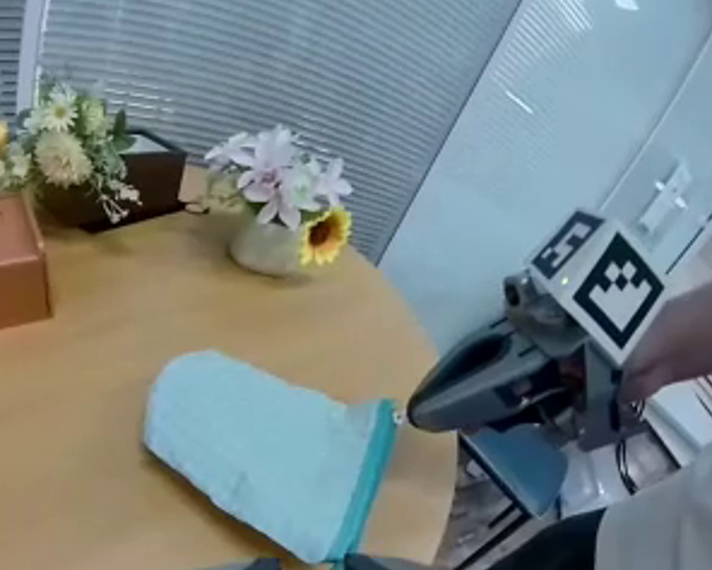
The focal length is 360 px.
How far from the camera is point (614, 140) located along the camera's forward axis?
5.023ft

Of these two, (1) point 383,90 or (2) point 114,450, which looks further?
(1) point 383,90

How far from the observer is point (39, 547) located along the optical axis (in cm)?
14.1

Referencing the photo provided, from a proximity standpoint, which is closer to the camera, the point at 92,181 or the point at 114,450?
the point at 114,450

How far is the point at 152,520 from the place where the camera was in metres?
0.195

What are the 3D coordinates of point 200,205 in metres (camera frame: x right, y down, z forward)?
(-0.279, -0.155, 0.646)

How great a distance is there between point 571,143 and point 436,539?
1.628 metres

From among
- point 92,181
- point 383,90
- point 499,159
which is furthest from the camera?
point 499,159

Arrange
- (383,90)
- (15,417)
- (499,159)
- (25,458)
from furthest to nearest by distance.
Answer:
(499,159) > (383,90) > (15,417) > (25,458)

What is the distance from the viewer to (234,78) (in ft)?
2.705

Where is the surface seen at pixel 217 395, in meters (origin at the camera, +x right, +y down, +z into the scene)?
(-0.105, 0.081, 0.253)

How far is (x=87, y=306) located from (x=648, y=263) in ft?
1.600

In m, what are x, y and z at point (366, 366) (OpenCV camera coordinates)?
(0.015, 0.106, 0.467)

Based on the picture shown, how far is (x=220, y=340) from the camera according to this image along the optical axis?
0.384 m

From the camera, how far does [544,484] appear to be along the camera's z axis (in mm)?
972

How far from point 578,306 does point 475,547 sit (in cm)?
151.9

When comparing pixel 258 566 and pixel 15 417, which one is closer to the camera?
pixel 258 566

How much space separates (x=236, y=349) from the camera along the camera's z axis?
0.384 meters

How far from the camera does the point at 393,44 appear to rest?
0.937 meters

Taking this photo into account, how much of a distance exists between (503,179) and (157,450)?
147.7cm

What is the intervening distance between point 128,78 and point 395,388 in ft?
2.823

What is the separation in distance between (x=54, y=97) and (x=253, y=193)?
250 millimetres

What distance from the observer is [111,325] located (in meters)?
0.329
